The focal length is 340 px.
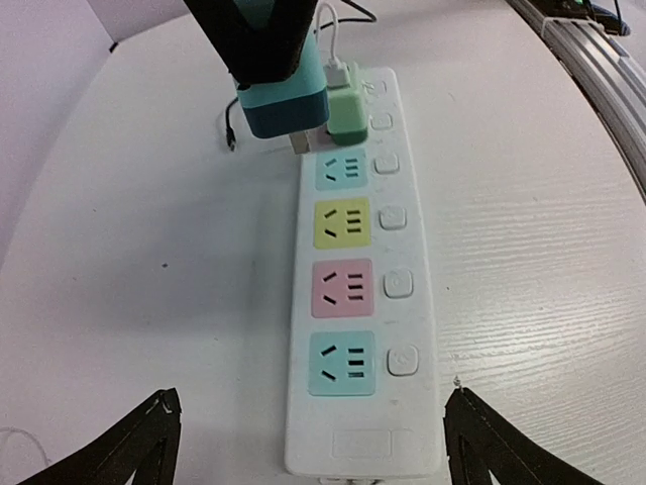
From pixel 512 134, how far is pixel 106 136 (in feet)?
1.508

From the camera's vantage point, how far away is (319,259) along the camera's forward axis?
0.654ft

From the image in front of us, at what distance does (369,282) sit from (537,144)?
192mm

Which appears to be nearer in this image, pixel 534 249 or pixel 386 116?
pixel 534 249

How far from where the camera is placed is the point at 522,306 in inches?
7.28

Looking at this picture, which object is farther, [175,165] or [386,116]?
[175,165]

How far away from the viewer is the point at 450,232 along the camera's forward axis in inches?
8.65

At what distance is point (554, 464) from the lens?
1.93 inches

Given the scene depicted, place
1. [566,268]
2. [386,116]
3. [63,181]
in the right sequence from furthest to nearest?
[63,181] > [386,116] > [566,268]

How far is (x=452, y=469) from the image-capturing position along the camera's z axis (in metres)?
0.082

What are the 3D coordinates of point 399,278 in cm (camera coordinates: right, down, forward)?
(4.7, 2.3, 18.2)

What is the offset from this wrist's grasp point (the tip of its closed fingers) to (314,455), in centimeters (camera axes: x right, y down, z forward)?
(0.1, 5.6, 5.4)

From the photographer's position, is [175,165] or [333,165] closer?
[333,165]

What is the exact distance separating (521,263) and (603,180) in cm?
11.7

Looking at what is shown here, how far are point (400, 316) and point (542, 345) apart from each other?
0.320ft

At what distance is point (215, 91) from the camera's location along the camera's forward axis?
0.362 metres

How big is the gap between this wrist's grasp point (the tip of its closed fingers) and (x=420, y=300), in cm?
10.1

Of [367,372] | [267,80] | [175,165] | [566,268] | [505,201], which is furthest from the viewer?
[175,165]

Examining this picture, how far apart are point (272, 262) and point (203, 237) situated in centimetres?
6.5

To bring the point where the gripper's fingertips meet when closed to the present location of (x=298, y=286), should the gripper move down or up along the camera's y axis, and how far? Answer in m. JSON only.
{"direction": "up", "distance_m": 0.024}

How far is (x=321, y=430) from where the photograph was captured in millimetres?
153

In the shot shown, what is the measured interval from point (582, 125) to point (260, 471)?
0.374 meters

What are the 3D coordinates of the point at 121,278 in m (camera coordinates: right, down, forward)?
(-0.165, 0.036, 0.264)

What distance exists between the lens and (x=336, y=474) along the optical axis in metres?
0.141

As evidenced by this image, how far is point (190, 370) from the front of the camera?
21.4cm

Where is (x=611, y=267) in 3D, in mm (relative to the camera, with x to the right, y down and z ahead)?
(209, 22, 178)

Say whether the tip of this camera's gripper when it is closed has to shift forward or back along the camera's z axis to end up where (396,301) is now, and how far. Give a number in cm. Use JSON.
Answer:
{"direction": "forward", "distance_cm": 8.4}
